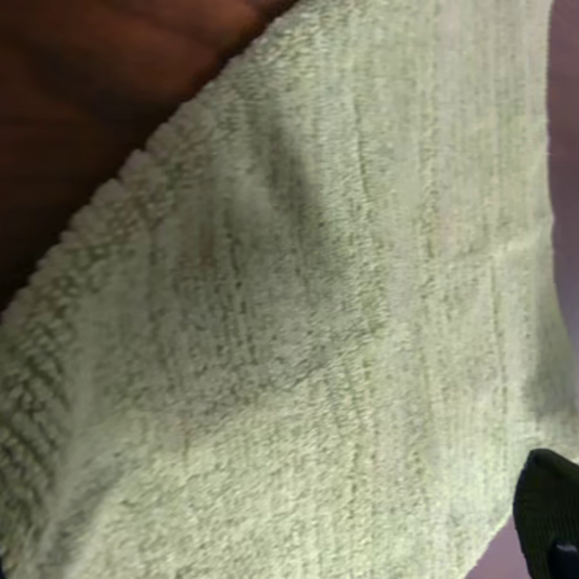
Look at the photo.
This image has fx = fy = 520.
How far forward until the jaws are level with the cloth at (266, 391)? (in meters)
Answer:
Approx. 0.04 meters
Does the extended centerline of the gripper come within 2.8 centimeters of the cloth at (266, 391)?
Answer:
Yes
